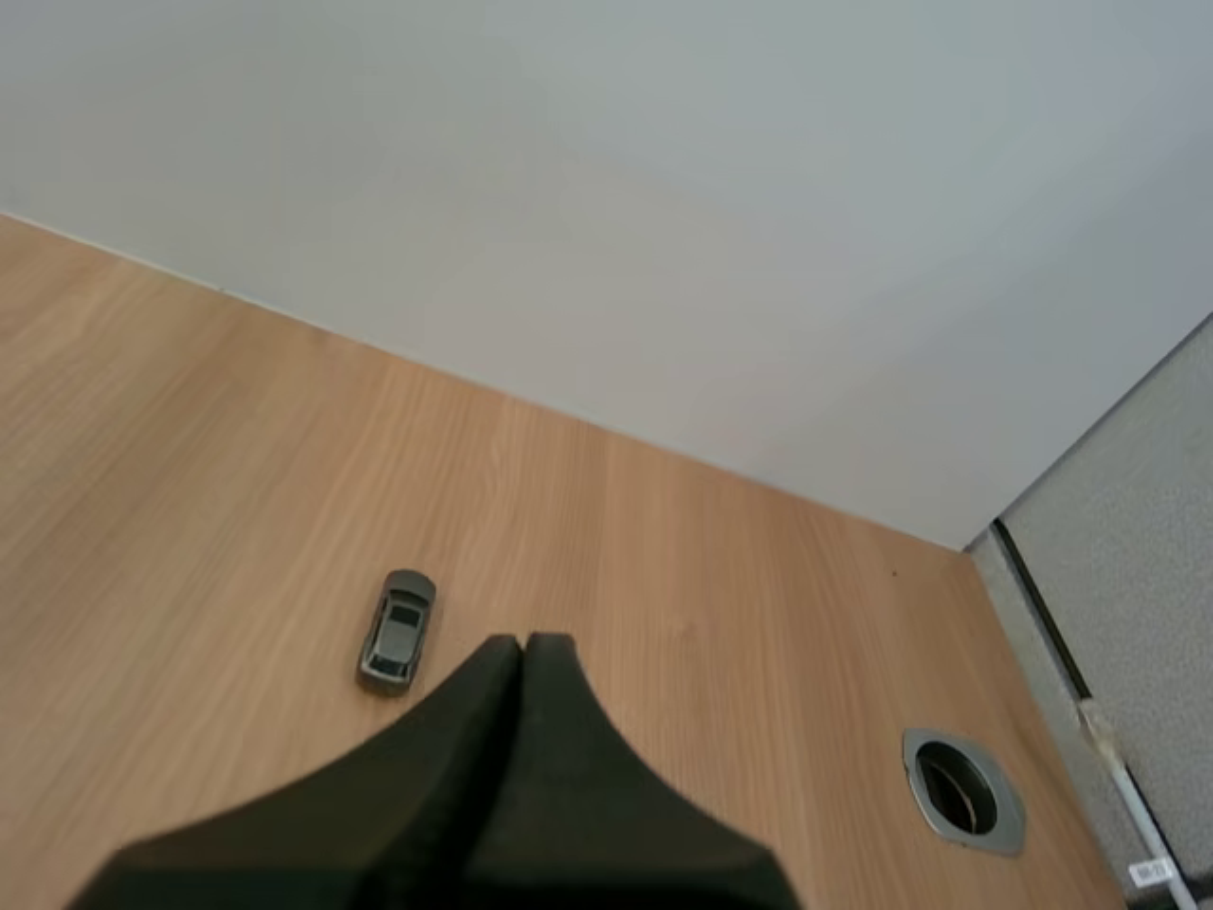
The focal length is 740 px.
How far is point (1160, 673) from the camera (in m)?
0.444
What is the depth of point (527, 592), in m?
0.410
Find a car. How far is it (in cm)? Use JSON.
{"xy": [393, 643], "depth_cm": 33.4}
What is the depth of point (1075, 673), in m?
0.498
